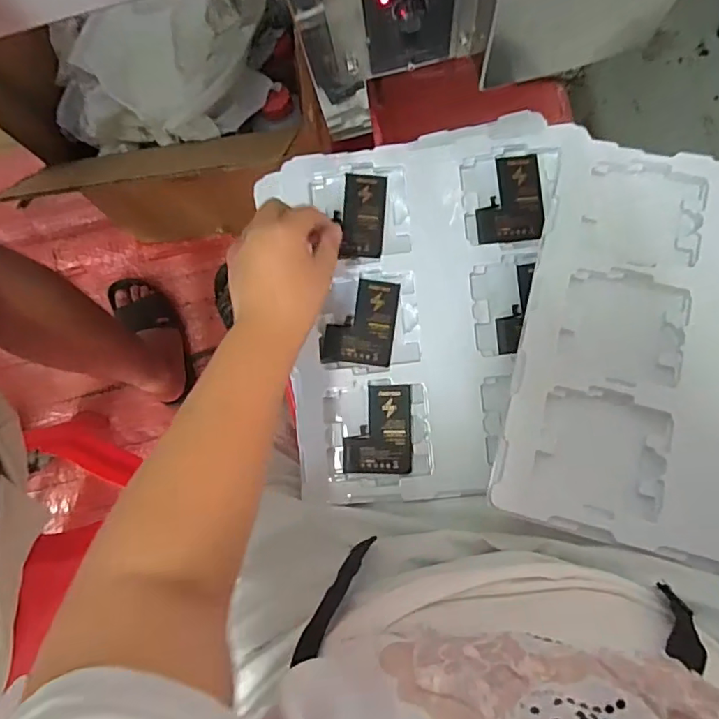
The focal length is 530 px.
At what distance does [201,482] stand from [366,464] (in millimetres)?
207

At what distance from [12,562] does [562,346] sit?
20.69 inches

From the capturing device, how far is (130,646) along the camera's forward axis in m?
0.234

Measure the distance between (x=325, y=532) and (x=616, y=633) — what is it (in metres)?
0.236

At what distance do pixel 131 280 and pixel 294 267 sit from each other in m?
0.762

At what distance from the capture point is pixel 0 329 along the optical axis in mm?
658

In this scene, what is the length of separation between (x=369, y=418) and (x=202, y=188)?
0.551 metres

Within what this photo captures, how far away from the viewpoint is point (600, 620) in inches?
12.06

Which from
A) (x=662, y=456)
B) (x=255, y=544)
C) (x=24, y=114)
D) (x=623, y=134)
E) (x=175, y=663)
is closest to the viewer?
(x=175, y=663)

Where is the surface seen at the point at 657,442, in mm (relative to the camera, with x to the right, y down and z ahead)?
(220, 61, 394)

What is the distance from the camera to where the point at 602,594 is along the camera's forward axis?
335 millimetres

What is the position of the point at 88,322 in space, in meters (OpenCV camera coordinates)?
(-0.398, -0.054, 0.785)

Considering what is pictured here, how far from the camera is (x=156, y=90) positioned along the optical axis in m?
0.692

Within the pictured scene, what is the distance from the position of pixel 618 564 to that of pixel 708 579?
0.058 m

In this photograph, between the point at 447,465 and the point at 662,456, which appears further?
the point at 447,465

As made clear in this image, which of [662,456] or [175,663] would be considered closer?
[175,663]

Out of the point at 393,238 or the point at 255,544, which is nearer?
the point at 255,544

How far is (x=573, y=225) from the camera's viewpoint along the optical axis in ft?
1.457

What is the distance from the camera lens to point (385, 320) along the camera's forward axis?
0.485 metres

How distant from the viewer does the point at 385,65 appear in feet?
1.300

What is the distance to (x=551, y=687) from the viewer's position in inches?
8.26

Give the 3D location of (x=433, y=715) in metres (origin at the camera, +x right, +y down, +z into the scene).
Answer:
(0.025, 0.120, 0.180)

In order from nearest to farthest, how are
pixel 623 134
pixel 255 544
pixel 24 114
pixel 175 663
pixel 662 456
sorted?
pixel 175 663 < pixel 662 456 < pixel 255 544 < pixel 24 114 < pixel 623 134
